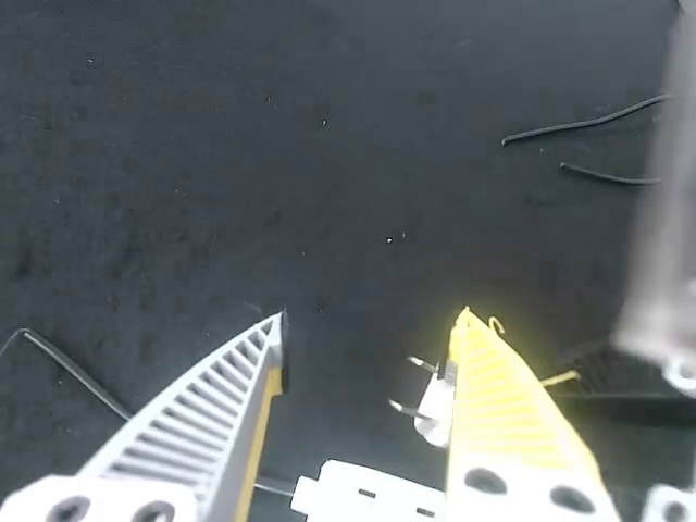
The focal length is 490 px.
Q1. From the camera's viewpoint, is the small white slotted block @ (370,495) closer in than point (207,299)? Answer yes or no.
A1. yes

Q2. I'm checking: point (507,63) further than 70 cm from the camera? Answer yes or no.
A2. no

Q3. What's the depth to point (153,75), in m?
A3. 0.308

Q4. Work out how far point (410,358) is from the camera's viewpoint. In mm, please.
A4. 224

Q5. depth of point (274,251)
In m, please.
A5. 0.248

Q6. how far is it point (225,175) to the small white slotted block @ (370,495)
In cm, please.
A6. 17.5

